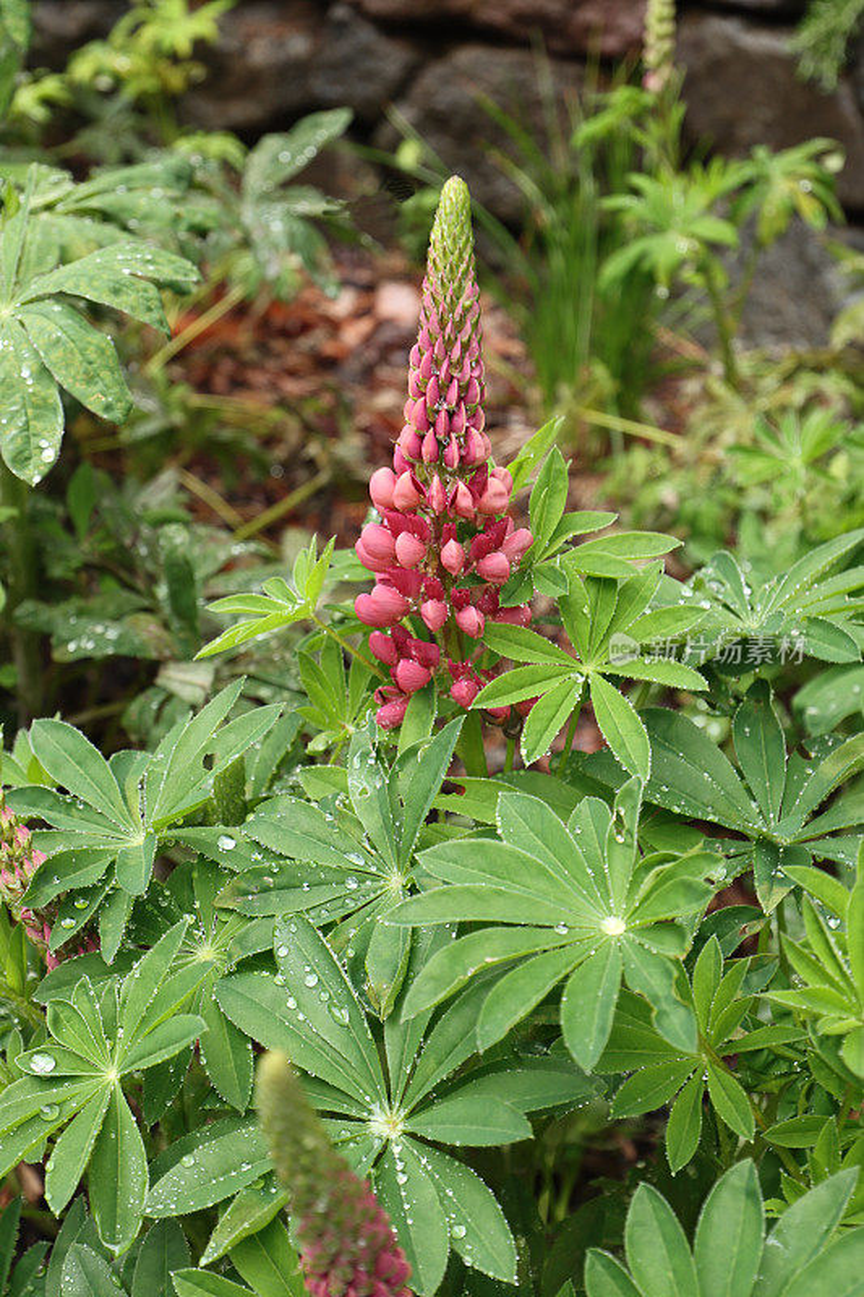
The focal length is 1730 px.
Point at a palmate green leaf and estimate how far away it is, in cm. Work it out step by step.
Position in the image: (394, 1093)
Edge pixels: (278, 931), (511, 1255)
Apparent size = √((511 - 278)² + (1255 - 931)²) = 399 px
Real size ≈ 14.3 cm
Distance = focal length × real size / apparent size = 1730 × 14.3 / 399 = 62.0 cm
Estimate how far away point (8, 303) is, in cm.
76.0
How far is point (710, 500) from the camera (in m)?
1.03
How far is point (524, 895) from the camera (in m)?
0.61
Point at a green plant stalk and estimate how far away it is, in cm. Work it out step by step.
Position in the image: (722, 323)
Edge pixels: (709, 258), (735, 388)
Apparent size = √((735 - 709)² + (388 - 258)²) = 133 px
Real size ≈ 8.1 cm
Distance = focal length × real size / apparent size = 1730 × 8.1 / 133 = 105.4 cm
